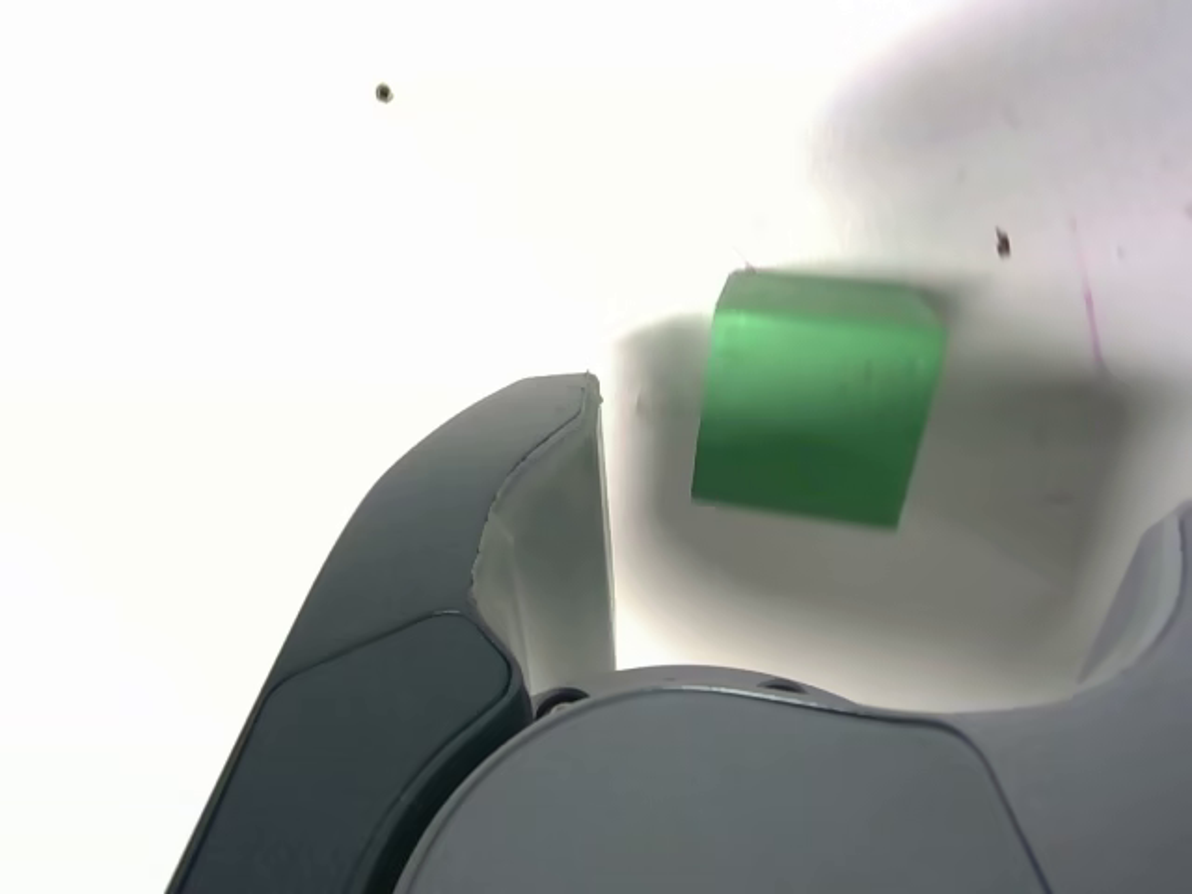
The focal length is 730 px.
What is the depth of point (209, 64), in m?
0.17
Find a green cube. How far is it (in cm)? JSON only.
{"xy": [826, 367], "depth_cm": 13.0}
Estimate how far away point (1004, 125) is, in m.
0.14
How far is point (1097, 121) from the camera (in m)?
0.14
